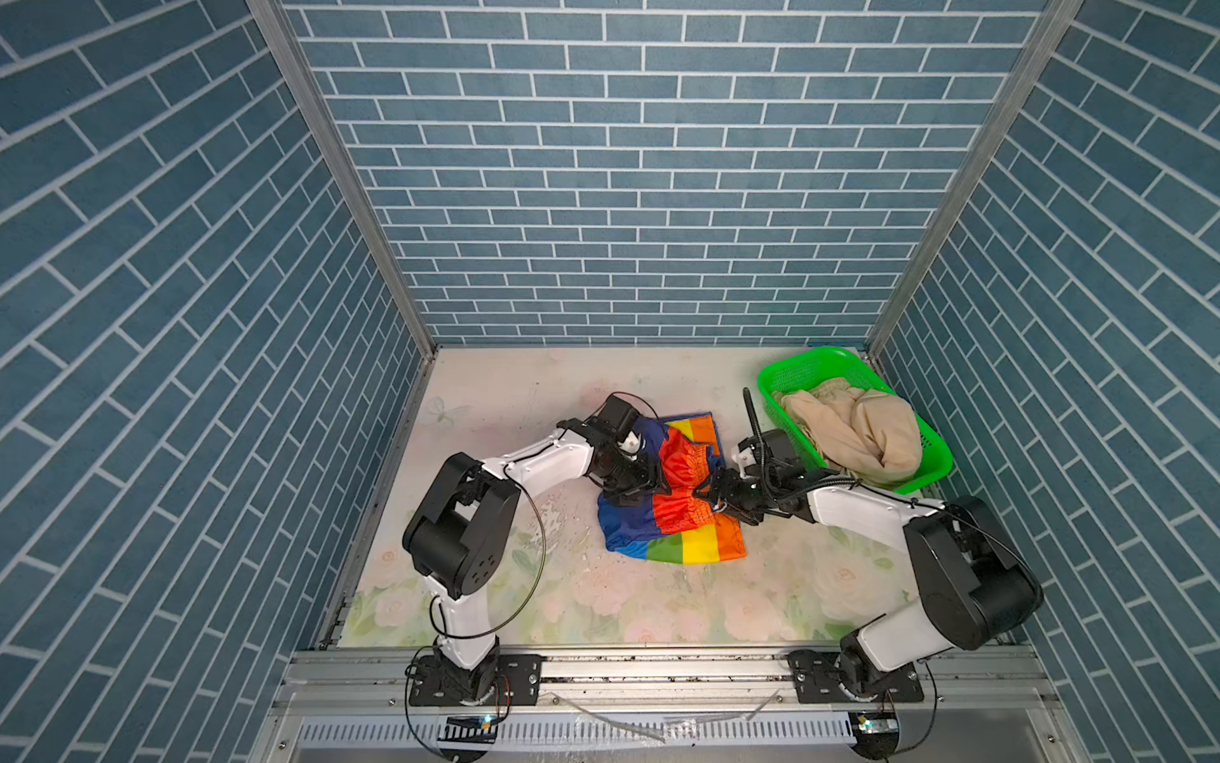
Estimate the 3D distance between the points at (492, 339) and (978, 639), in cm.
115.2
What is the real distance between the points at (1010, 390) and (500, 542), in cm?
88.6
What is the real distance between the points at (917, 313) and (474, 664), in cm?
114.3
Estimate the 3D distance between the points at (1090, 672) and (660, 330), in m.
1.000
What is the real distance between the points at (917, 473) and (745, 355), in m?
0.480
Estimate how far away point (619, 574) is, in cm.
86.8
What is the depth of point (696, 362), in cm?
123.2
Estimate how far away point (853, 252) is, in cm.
106.6
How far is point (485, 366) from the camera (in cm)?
122.5
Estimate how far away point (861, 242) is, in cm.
104.6
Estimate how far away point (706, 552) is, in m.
0.880
